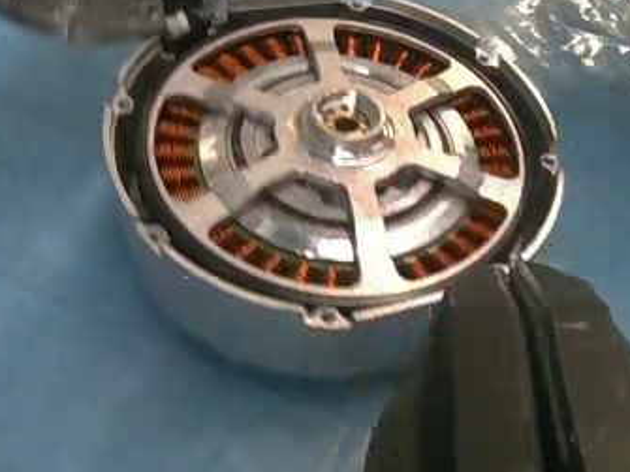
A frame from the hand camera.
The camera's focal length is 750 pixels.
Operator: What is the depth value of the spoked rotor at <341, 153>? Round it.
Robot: 15 cm
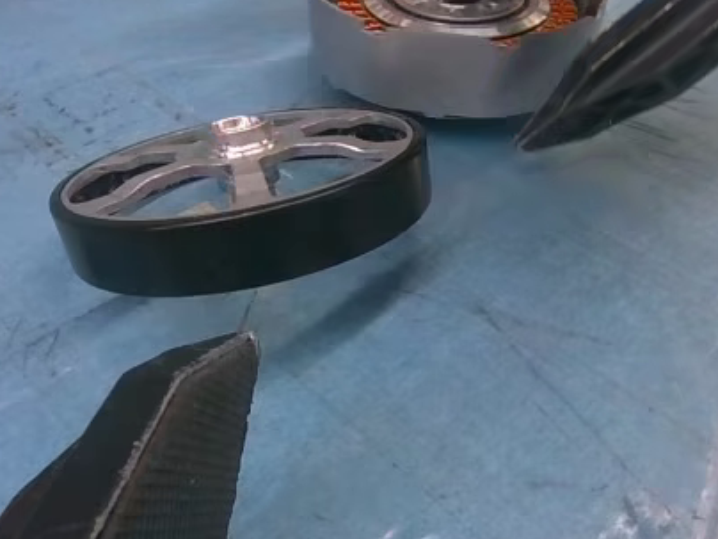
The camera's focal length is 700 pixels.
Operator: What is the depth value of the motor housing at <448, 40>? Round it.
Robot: 20 cm
